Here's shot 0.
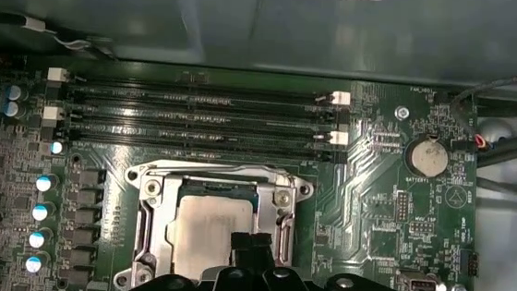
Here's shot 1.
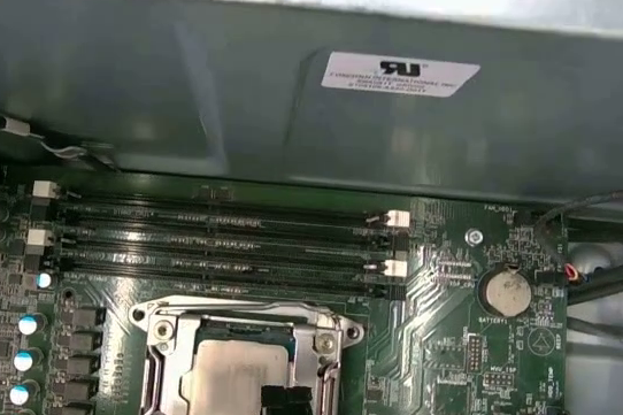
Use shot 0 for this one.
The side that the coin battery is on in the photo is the right.
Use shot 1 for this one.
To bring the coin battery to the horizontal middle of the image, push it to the left.
